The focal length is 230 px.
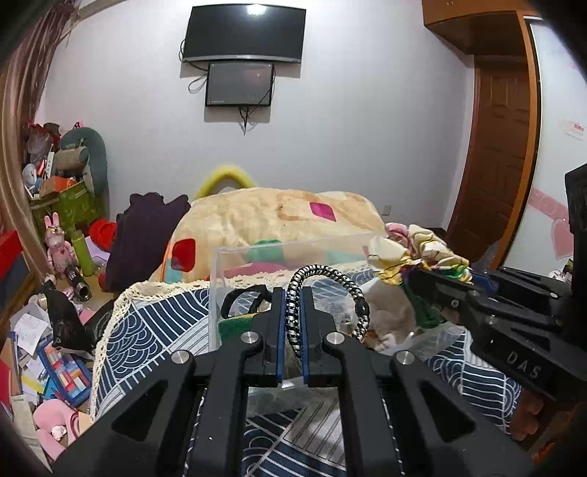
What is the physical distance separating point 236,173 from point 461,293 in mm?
1422

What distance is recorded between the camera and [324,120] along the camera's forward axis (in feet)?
4.40

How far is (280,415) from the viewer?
0.14 meters

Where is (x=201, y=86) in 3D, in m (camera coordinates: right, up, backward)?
(-0.562, 0.913, -1.062)

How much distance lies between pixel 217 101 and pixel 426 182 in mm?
1812

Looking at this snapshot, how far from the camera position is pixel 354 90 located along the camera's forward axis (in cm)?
126.6

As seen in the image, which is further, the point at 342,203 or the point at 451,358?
the point at 342,203

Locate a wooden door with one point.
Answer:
(503, 146)

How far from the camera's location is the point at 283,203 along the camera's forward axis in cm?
72.2

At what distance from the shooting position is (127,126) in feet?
3.38

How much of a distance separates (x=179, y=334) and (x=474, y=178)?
2.38 metres

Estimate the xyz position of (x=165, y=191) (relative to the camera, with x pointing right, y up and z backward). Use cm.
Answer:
(-86.2, 30.6, -132.2)

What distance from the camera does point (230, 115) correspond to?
1.20 m

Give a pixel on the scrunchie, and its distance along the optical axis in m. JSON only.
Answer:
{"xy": [414, 252], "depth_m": 0.136}

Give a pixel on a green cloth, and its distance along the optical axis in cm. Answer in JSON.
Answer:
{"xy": [234, 326], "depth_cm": 14.3}

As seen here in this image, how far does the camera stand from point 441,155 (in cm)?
166.3

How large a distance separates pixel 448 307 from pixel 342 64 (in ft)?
5.29

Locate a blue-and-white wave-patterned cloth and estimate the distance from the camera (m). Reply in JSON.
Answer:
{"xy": [154, 323], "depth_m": 0.212}

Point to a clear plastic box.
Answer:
(234,257)

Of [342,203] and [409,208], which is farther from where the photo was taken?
[409,208]

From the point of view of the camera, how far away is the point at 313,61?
112.0 centimetres

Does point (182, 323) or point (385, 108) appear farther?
point (385, 108)

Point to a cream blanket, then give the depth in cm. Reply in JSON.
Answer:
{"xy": [264, 217], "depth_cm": 65.1}
